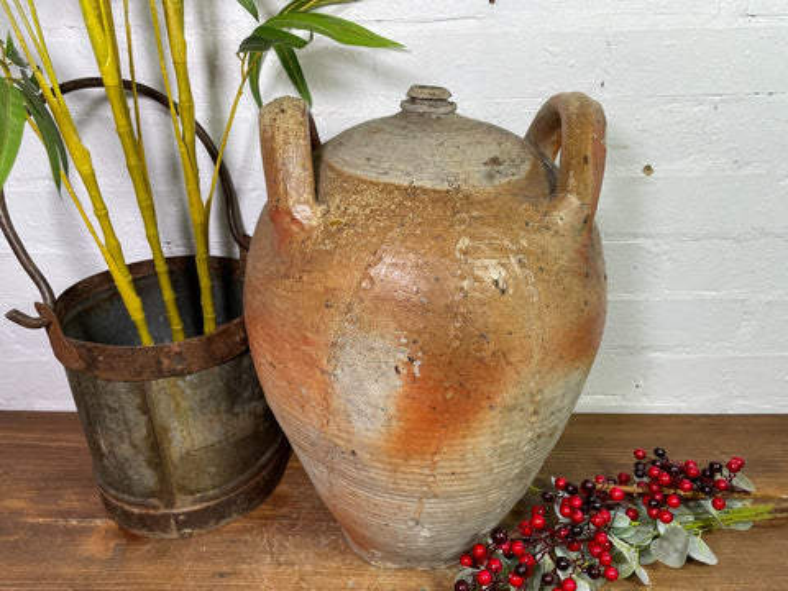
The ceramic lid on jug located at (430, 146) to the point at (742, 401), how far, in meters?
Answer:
0.61 meters
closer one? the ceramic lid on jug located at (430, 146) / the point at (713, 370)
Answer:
the ceramic lid on jug located at (430, 146)
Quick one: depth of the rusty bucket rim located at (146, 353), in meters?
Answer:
0.98 meters
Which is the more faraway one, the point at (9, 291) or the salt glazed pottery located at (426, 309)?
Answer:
the point at (9, 291)
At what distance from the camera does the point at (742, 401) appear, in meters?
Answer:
1.29 meters
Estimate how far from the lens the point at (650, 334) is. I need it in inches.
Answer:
49 inches
